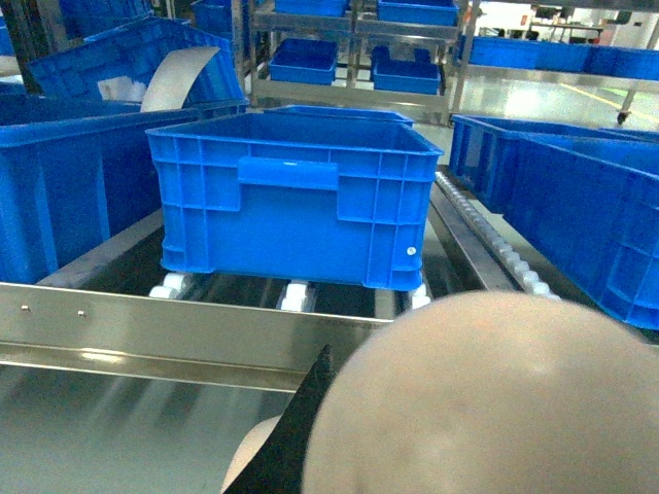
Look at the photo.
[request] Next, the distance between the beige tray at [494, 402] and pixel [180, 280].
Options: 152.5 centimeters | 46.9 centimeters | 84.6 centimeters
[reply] 46.9 centimeters
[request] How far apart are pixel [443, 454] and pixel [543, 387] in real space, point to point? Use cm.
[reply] 2.0 centimeters
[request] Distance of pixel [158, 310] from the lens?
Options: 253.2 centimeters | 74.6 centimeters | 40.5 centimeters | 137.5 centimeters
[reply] 40.5 centimeters
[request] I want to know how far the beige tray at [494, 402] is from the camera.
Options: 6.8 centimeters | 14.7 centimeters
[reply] 6.8 centimeters
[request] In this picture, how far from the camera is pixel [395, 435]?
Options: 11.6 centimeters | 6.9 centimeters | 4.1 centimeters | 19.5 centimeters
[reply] 6.9 centimeters
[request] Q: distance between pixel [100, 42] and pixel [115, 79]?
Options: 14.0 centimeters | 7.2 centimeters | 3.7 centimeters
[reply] 7.2 centimeters
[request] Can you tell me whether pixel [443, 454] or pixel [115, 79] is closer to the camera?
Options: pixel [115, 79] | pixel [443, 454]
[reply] pixel [443, 454]
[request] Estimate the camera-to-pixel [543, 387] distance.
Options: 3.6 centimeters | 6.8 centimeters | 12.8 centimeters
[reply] 6.8 centimeters
